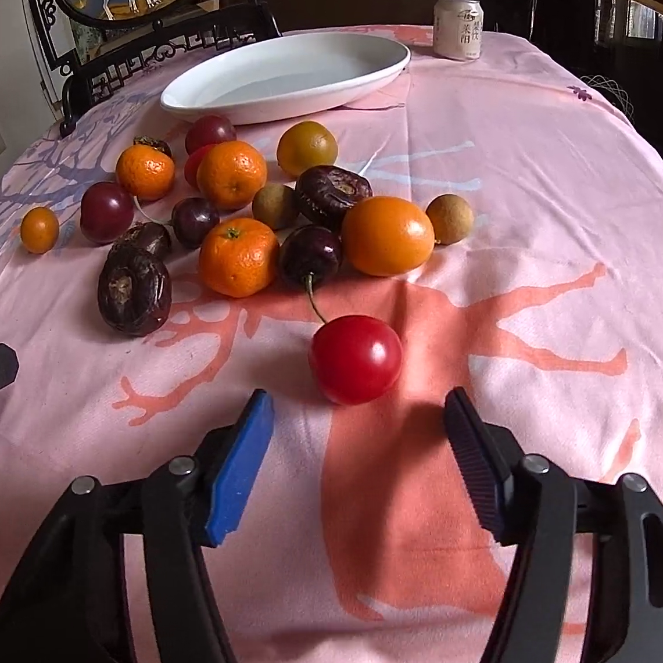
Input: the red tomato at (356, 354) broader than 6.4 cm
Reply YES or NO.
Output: NO
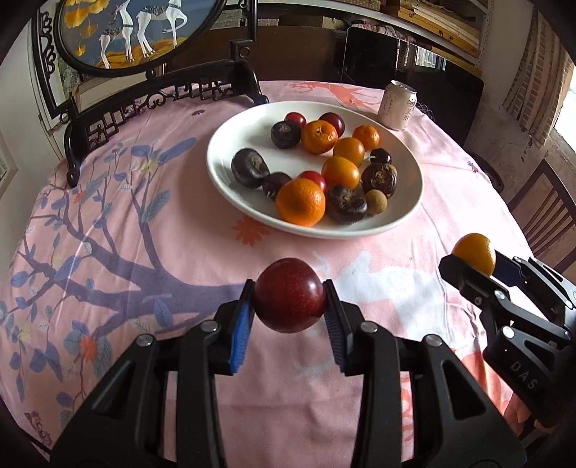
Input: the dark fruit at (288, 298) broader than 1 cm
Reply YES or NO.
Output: YES
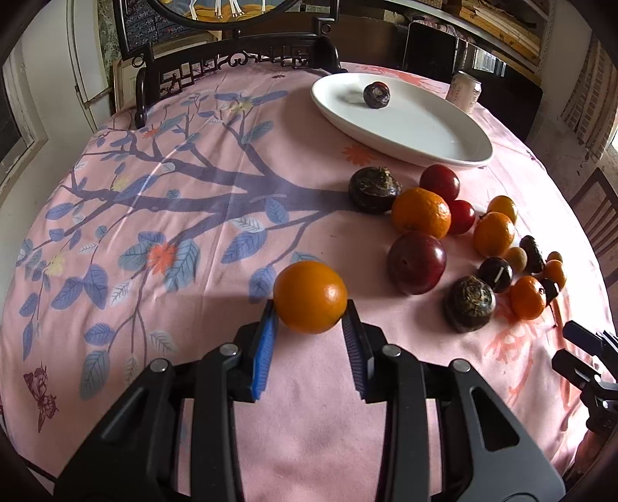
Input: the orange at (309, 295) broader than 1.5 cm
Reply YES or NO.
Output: YES
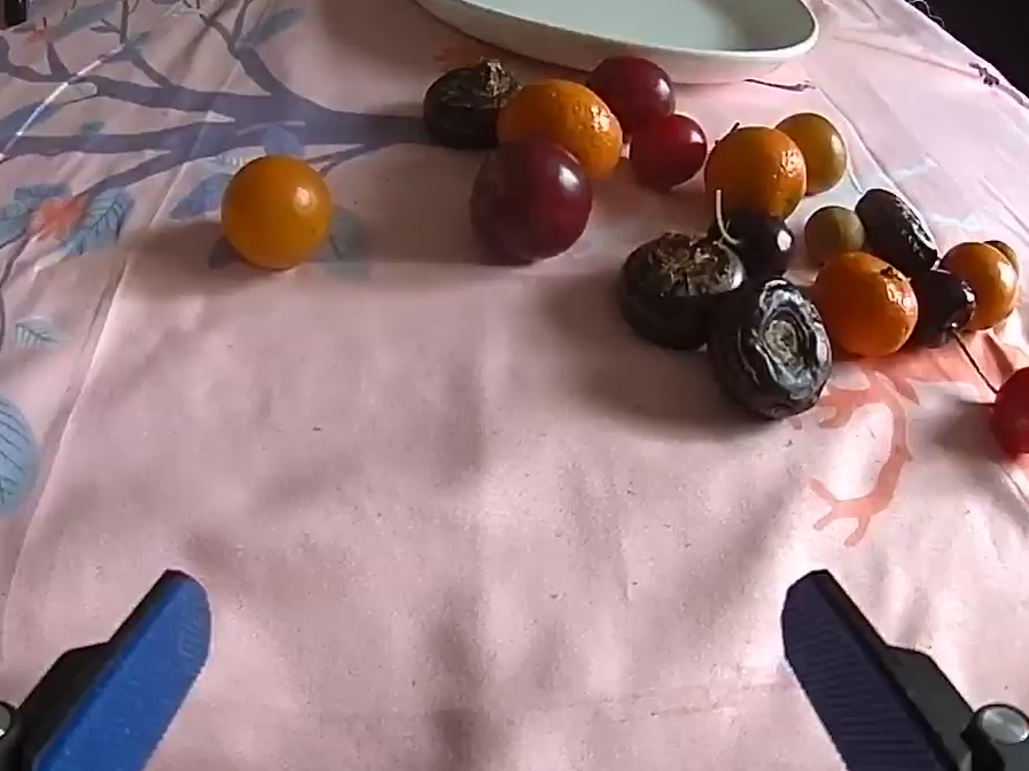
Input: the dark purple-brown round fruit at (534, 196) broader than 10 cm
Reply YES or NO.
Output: NO
